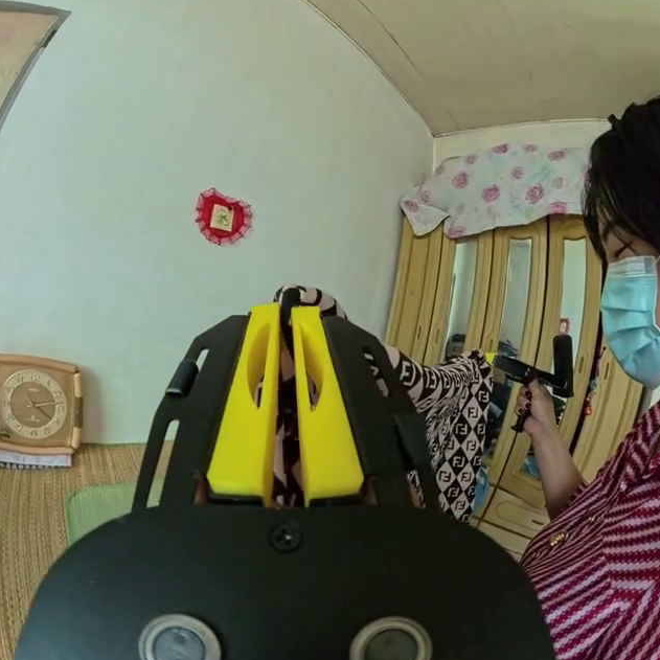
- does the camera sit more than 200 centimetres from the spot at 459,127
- yes
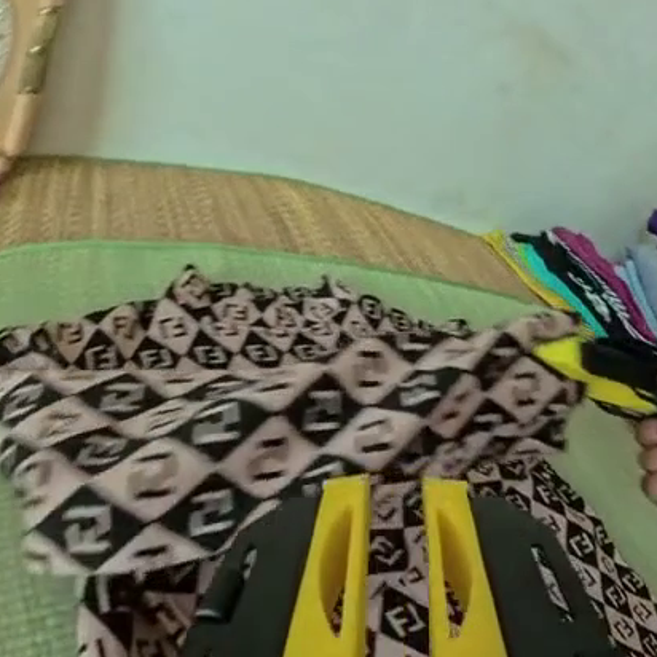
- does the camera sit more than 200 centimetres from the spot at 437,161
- no
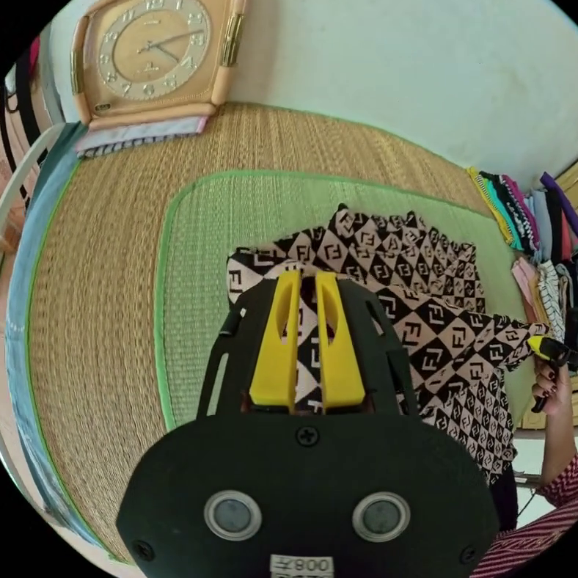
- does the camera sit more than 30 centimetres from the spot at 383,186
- yes
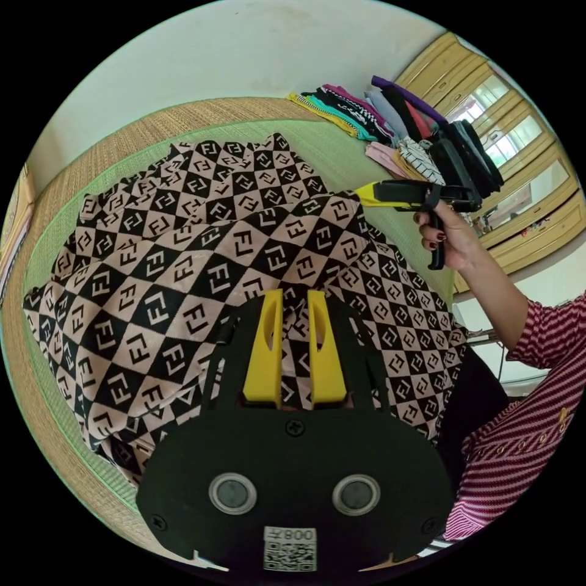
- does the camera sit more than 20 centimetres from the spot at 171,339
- no
